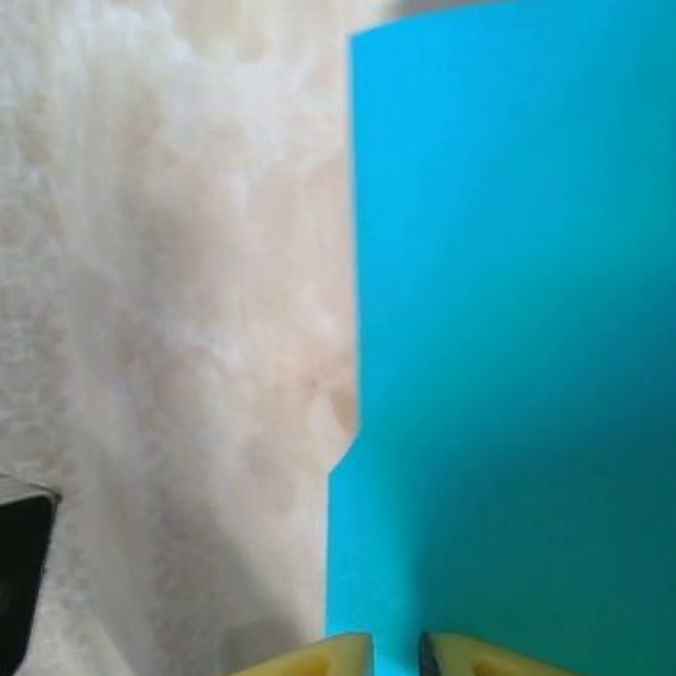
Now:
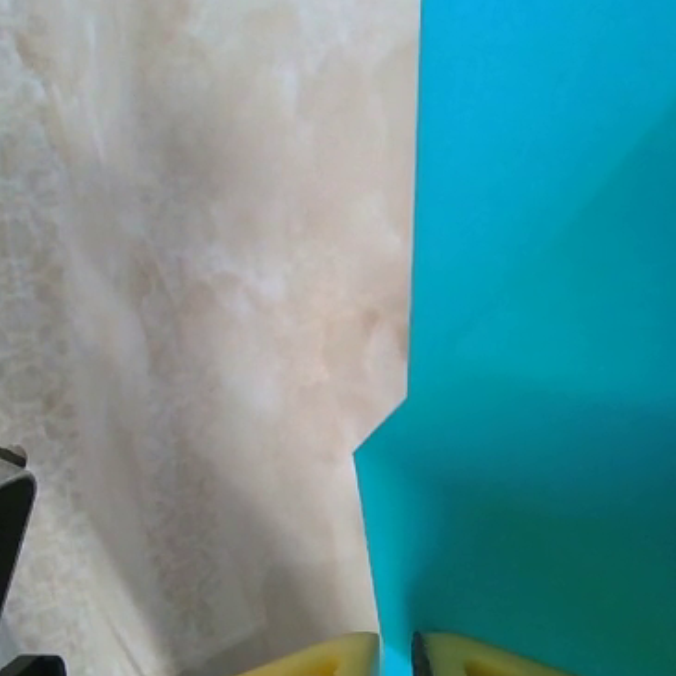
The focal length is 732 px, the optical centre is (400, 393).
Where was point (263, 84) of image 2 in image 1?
[222, 187]
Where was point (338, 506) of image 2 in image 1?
[294, 546]
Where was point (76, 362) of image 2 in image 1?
[72, 421]
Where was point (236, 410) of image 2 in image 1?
[209, 463]
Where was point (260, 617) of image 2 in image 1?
[236, 651]
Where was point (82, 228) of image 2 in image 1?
[75, 301]
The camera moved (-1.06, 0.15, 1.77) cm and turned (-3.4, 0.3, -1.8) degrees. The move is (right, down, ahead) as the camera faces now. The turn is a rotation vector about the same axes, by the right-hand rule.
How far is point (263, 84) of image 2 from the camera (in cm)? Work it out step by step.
Match in image 1: (222, 187)
Lens distortion: small
Without the rotation = (222, 187) rotated by (3.4, -0.3, 1.8) degrees = (222, 133)
Parallax in y = 133 − 84 = 49 px
Pixels from centre = 133 − 393 = -260 px
Depth = (focal length × move down − pixels from centre × move ahead) / parallax = (732 × 0.15 − (-260) × 1.77) / 49 = (109.8 − (-460.2)) / 49 = 570 / 49 = 11.6 cm
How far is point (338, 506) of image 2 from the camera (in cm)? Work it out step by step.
Match in image 1: (294, 546)
Lens distortion: small
Without the rotation = (294, 546) rotated by (3.4, -0.3, 1.8) degrees = (287, 498)
Parallax in x = 287 − 338 = -51 px
Pixels from centre = 287 − 400 = -113 px
Depth = (focal length × move right − pixels from centre × move ahead) / parallax = (732 × (-1.06) − (-113) × 1.77) / (-51) = (-775.92 − (-200.01)) / (-51) = -575.91 / (-51) = 11.3 cm
